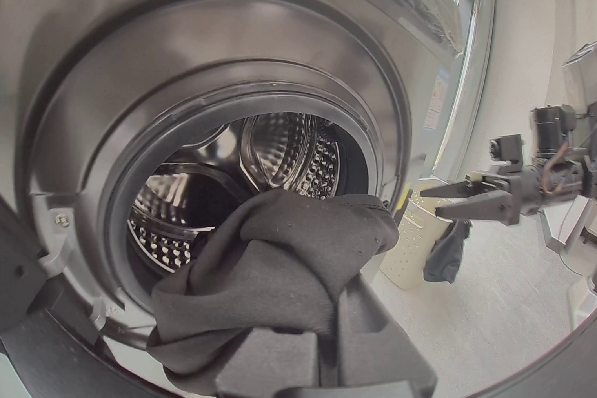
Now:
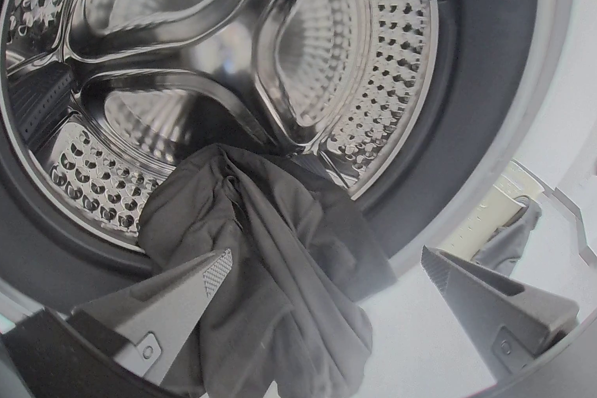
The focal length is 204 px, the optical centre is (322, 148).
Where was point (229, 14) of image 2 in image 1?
[221, 125]
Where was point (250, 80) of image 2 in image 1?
[235, 163]
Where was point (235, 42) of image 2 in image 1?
[226, 142]
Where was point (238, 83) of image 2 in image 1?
[226, 167]
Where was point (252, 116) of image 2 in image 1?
[237, 185]
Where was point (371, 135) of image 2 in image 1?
[321, 190]
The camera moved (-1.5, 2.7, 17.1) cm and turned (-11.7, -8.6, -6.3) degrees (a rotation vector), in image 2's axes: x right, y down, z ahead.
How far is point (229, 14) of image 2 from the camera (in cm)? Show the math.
Same point in image 1: (221, 125)
Lens distortion: too large to triangulate
Estimated depth ≈ 21.5 cm
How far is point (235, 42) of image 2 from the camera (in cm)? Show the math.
Same point in image 1: (226, 142)
Lens distortion: too large to triangulate
Estimated depth ≈ 23.8 cm
